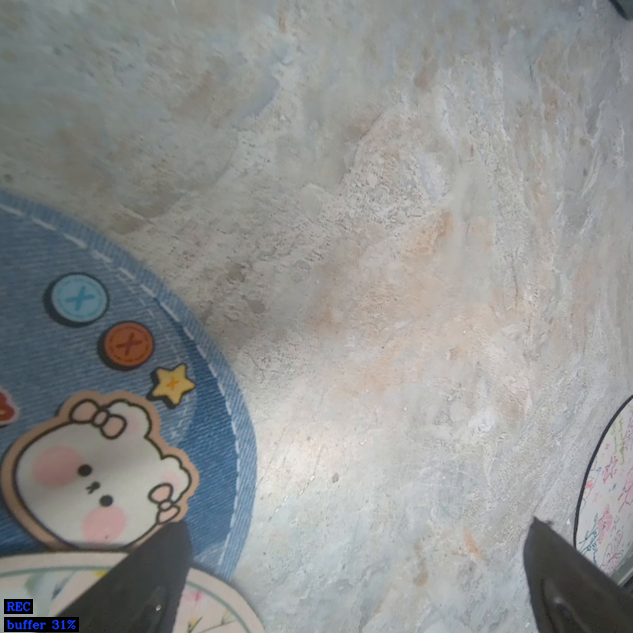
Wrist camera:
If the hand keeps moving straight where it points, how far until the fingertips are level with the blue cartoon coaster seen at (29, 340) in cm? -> 2.2
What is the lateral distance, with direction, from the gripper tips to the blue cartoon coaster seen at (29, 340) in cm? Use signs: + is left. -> +9.0
